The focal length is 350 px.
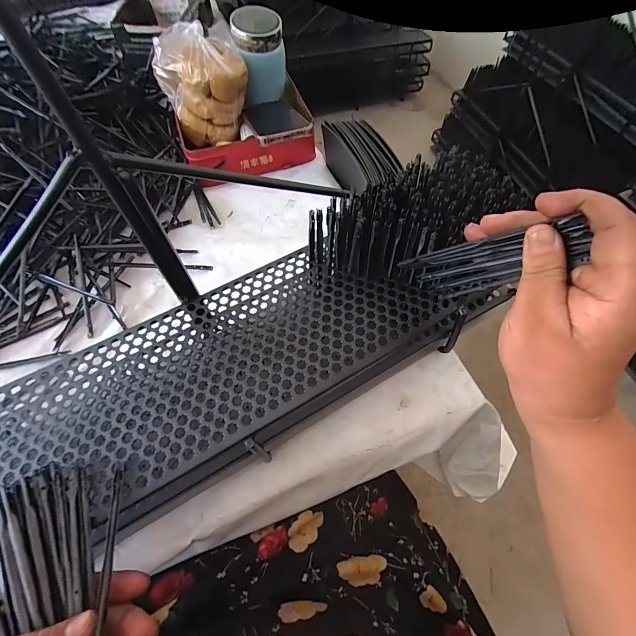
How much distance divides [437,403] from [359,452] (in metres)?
0.097

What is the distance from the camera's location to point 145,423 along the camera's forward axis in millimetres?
272

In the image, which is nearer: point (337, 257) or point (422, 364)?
point (337, 257)

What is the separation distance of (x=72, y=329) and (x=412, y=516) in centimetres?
44.4

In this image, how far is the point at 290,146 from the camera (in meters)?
0.534

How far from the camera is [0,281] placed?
1.360ft

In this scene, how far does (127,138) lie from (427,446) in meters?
0.626

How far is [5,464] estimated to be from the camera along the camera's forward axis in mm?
259

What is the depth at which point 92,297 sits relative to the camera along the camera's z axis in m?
0.423

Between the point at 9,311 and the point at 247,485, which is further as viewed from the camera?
the point at 9,311

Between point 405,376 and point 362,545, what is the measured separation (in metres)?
0.170

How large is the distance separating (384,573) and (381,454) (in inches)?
4.12

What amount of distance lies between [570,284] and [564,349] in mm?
39

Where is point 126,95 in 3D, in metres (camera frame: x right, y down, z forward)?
(-0.322, -0.373, 0.582)

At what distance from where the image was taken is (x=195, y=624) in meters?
0.288

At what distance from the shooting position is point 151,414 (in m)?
0.275

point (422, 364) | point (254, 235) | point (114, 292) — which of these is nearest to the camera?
point (422, 364)

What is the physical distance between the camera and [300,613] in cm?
28.2

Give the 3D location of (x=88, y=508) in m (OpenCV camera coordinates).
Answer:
(-0.160, 0.132, 0.241)

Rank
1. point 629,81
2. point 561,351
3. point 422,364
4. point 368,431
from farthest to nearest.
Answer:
point 629,81
point 422,364
point 368,431
point 561,351

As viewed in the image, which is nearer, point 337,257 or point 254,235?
point 337,257

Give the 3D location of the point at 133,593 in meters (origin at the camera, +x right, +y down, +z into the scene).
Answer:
(-0.121, 0.181, 0.227)

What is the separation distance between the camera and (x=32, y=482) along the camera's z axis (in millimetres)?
237
